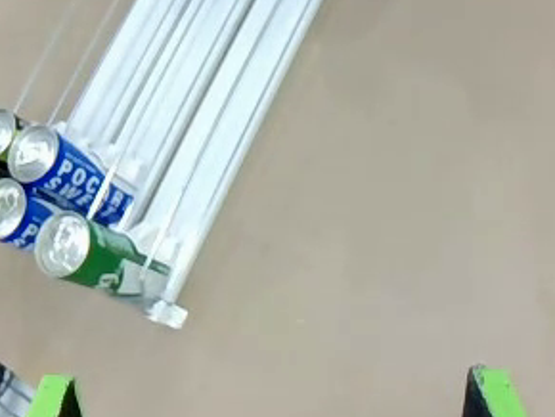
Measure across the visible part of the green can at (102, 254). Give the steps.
Physical span ≈ 4.7 cm
Edge pixels: (92, 286), (111, 230)
Span in the image = √((111 - 92)² + (286 - 230)²) = 59 px
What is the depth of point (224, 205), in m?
0.64
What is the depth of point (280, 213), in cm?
61.5
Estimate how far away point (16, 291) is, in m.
0.69
